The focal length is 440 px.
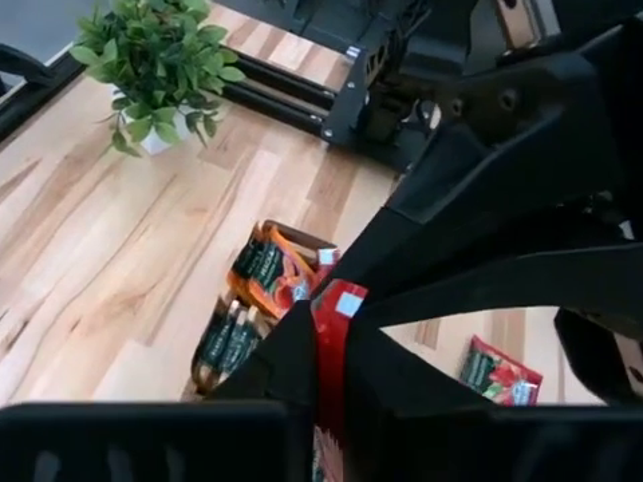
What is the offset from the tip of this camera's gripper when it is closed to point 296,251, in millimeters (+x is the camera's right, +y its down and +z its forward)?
(-22, -11, 271)

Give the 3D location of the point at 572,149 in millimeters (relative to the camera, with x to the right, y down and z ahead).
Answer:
(51, -19, 93)

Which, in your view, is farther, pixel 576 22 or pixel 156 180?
pixel 156 180

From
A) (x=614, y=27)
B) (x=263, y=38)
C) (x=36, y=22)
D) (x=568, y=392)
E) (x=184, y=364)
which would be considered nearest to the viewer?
(x=614, y=27)

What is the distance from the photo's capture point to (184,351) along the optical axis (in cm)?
35.9

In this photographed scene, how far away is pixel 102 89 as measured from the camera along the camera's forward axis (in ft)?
1.629

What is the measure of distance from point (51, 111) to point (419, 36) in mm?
400

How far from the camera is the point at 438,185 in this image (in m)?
0.112

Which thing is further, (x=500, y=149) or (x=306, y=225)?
(x=306, y=225)

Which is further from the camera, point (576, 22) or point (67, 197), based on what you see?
point (67, 197)

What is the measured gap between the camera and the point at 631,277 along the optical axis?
0.339 ft

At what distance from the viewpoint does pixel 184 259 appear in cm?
40.7

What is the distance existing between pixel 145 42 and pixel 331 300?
0.378m

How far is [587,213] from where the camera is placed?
4.43 inches

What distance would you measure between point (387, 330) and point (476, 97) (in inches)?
13.23

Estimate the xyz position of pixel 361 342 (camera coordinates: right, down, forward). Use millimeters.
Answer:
(7, 19, 81)

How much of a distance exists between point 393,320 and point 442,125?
0.195ft

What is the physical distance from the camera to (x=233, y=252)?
425 millimetres

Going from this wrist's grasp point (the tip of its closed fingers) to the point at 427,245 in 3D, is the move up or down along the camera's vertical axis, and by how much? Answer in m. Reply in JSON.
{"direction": "up", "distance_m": 0.019}

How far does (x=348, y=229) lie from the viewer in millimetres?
478

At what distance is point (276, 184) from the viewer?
0.489m

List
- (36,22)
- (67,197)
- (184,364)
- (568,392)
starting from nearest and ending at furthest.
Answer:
(184,364) → (67,197) → (568,392) → (36,22)

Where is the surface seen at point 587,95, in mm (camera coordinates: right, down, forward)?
(51, -28, 88)

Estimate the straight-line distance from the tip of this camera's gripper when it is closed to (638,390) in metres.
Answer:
0.111

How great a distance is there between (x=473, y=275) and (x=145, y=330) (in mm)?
321

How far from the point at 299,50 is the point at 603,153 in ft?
1.973

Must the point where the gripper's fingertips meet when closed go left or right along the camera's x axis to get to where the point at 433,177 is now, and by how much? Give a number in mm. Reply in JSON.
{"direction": "right", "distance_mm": 29}
